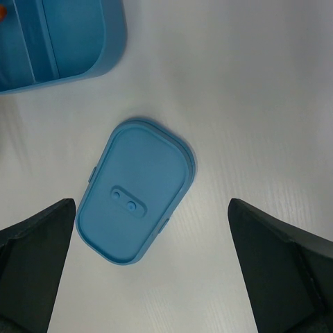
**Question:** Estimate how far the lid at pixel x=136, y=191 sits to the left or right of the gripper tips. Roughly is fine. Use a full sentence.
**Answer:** The horizontal offset in the image from the tool tip to the lid at pixel x=136, y=191 is 2 centimetres to the left.

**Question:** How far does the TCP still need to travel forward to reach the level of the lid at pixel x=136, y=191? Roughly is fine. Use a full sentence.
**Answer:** The lid at pixel x=136, y=191 lies ahead of the gripper tips, along the gripper axis, by 9 centimetres.

